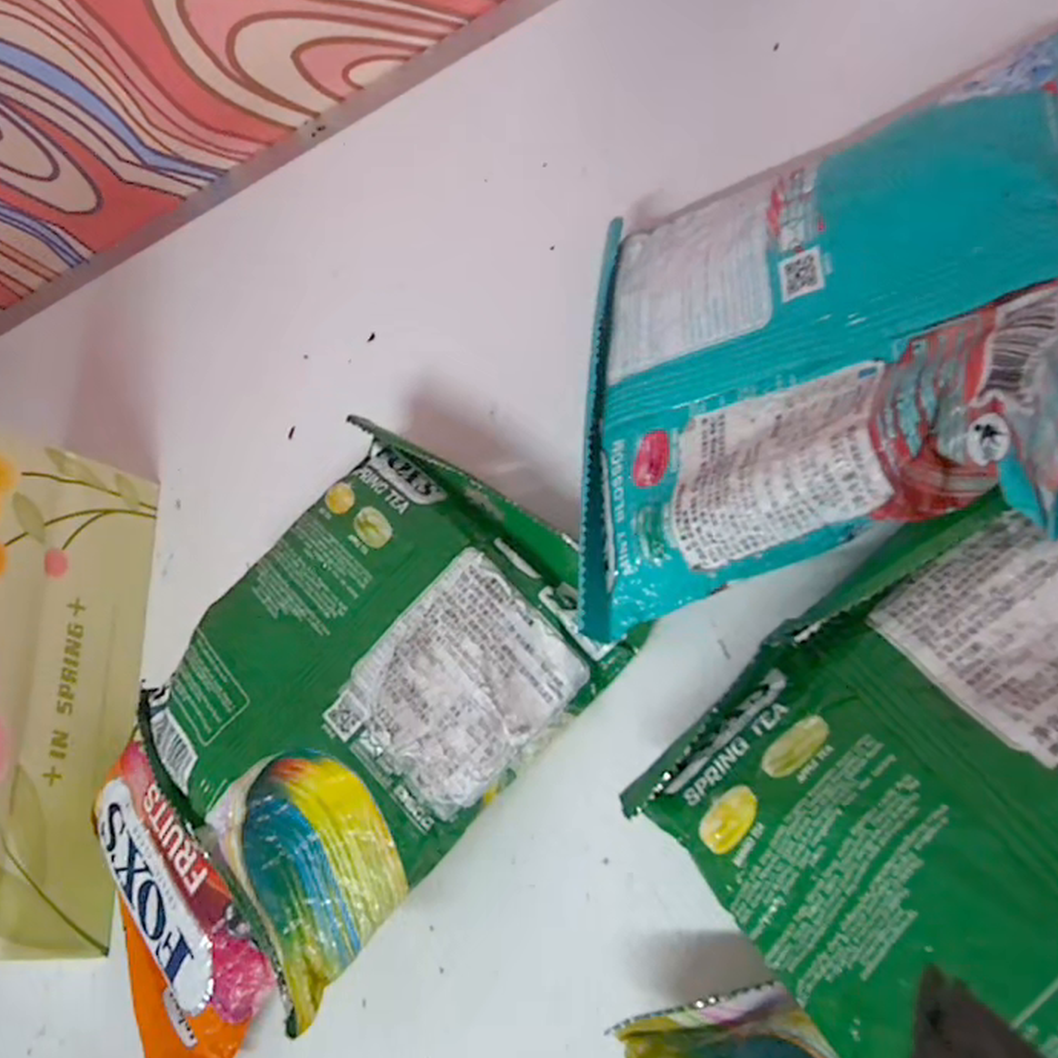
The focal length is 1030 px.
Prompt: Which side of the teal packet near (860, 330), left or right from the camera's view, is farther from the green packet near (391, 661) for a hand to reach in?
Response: right

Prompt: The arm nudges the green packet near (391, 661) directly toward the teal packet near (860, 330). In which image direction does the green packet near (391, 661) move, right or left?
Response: right

